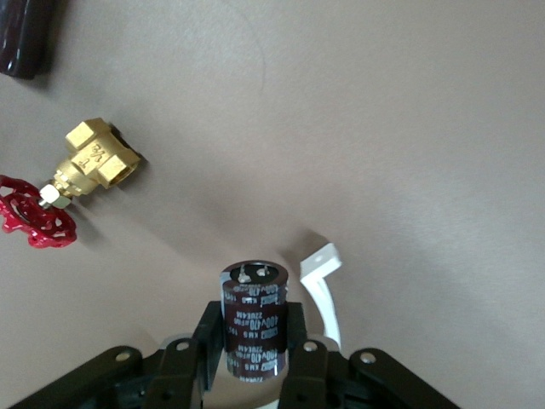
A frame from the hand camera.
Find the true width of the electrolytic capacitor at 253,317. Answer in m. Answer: 0.028
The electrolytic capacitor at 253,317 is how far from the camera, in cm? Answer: 13.8
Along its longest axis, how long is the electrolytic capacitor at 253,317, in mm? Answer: 54
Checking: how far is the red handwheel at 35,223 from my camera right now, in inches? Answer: 7.1
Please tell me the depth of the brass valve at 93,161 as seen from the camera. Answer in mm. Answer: 184
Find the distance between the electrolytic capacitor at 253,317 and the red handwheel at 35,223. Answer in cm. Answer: 13.6
